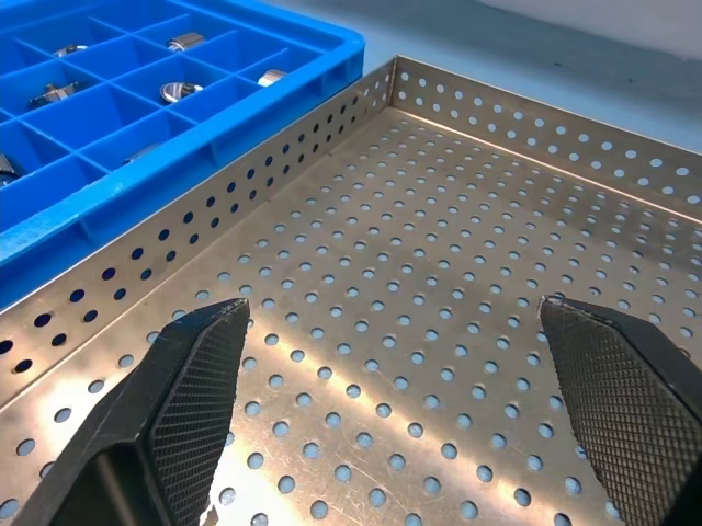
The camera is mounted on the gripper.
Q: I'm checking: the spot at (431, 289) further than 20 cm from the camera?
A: Yes
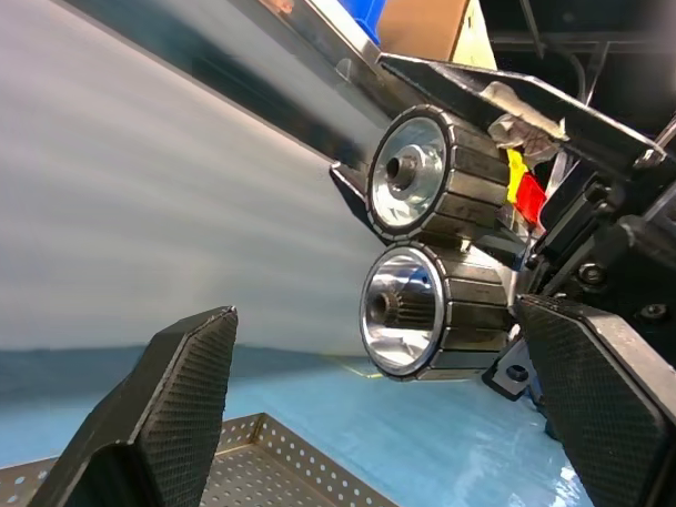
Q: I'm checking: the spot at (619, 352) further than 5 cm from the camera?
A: Yes
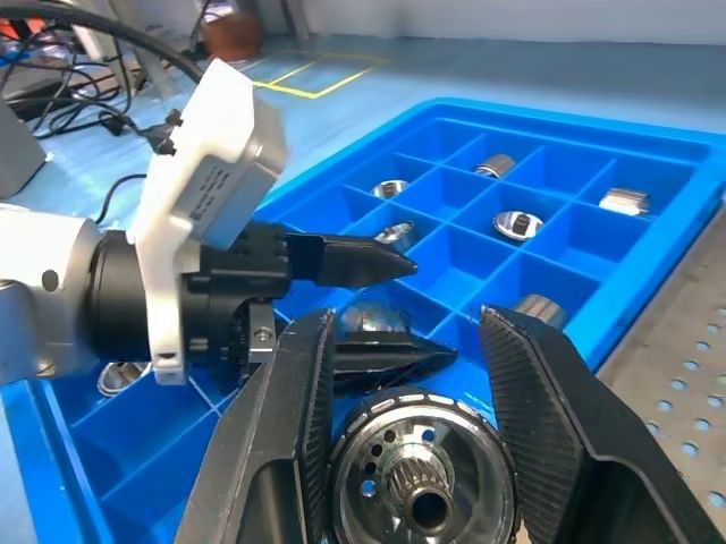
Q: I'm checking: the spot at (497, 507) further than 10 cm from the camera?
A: No
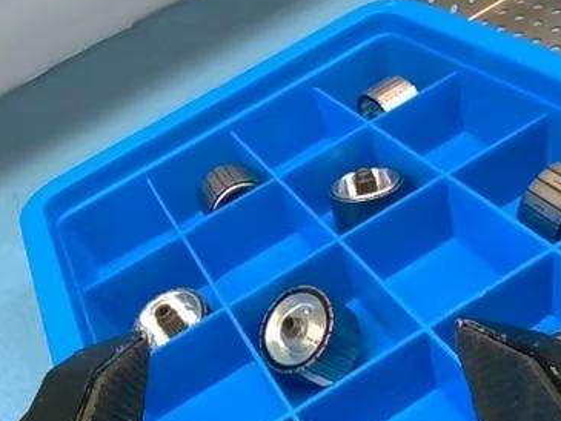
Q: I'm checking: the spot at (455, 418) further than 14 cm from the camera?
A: Yes
